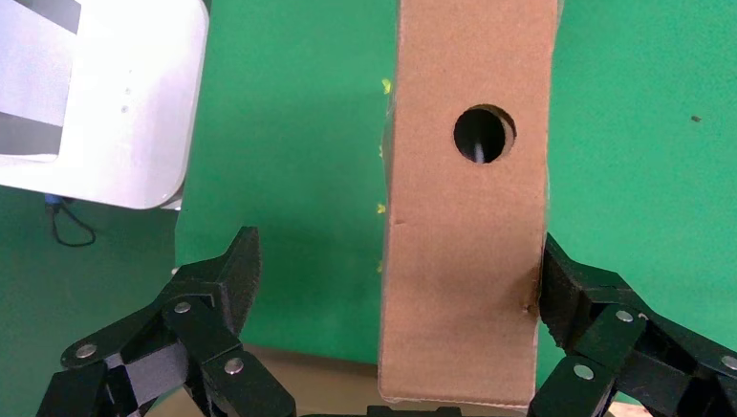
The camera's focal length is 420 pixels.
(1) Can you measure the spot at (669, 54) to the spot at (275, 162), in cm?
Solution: About 34cm
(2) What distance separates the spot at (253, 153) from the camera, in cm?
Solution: About 37cm
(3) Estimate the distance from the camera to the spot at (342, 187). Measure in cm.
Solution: About 36cm
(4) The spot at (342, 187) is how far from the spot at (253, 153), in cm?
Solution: About 9cm
